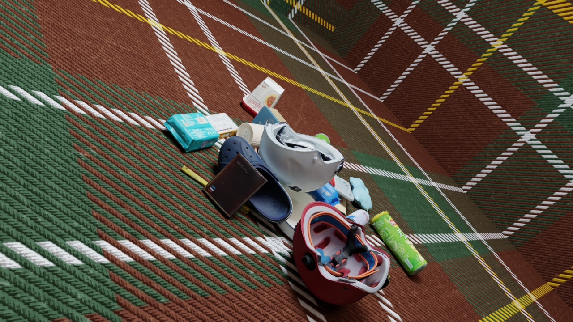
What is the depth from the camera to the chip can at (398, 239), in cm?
135.4
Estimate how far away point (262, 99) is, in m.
1.399
